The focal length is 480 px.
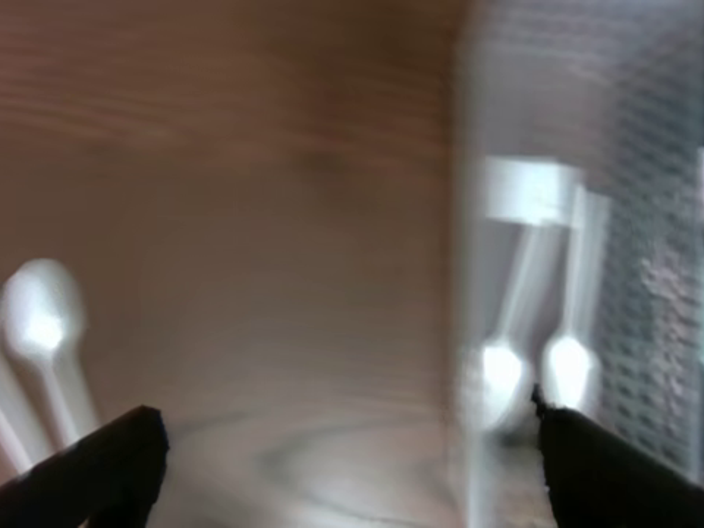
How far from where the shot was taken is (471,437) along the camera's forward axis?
341 millimetres

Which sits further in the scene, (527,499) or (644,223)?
(527,499)

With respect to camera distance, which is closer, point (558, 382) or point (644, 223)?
point (644, 223)

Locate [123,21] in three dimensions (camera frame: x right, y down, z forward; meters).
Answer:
(-0.161, -0.171, 0.333)

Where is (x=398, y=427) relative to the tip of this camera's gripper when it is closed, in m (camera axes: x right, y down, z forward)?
(0.035, 0.083, 0.246)

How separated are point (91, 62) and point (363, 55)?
0.628ft

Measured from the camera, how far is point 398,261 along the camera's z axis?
0.343m

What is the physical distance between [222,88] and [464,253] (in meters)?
0.209

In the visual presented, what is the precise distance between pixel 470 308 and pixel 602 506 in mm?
269

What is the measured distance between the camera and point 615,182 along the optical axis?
1.127 feet

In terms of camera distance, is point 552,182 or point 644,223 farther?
point 552,182

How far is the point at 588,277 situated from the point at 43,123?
40.3cm

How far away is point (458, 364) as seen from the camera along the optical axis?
34.4cm

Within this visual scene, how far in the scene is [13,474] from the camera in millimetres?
324

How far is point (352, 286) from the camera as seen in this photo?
34.0cm

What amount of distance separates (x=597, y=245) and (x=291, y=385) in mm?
244

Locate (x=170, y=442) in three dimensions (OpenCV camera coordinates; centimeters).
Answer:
(-12.7, 12.5, 33.1)

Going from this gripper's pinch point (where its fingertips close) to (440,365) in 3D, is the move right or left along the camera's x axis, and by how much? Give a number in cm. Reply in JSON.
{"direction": "right", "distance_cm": 6.6}

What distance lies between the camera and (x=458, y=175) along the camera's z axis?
0.346 metres

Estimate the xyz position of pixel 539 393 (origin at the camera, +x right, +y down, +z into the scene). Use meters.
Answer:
(0.136, 0.094, 0.346)

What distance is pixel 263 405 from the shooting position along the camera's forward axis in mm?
336

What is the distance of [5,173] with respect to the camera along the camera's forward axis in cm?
32.5

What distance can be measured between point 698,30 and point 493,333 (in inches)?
8.99

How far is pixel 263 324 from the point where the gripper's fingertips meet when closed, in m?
0.248

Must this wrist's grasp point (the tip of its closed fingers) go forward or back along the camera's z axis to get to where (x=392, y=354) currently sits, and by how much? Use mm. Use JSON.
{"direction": "forward", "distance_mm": 247}
